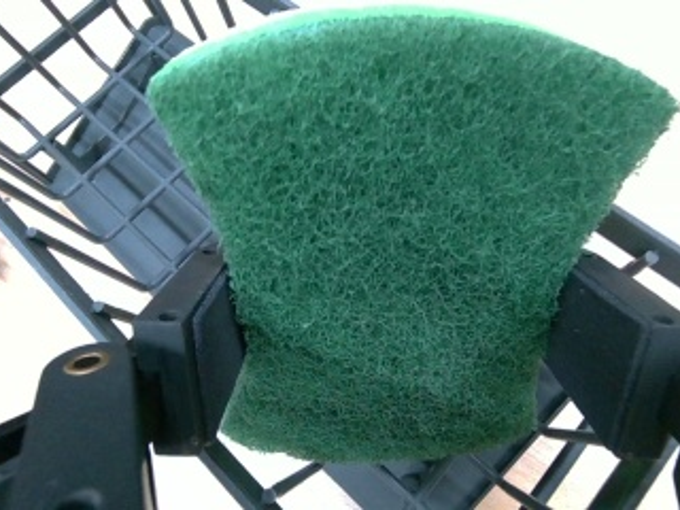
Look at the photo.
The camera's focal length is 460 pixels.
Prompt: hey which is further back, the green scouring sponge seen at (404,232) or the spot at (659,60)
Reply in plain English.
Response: The spot at (659,60), by depth.

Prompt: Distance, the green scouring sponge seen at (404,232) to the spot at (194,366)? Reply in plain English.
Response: It's about 3.9 centimeters.

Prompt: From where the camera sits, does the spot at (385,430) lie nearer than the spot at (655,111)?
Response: no

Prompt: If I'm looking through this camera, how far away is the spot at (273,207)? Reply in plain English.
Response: I'd estimate 7.3 centimeters.

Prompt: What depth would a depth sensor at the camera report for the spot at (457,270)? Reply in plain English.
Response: Roughly 7.7 centimeters.

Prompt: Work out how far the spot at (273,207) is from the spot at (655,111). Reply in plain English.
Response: Roughly 5.8 centimeters in a straight line.

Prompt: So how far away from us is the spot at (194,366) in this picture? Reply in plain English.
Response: 7.1 centimeters from the camera.

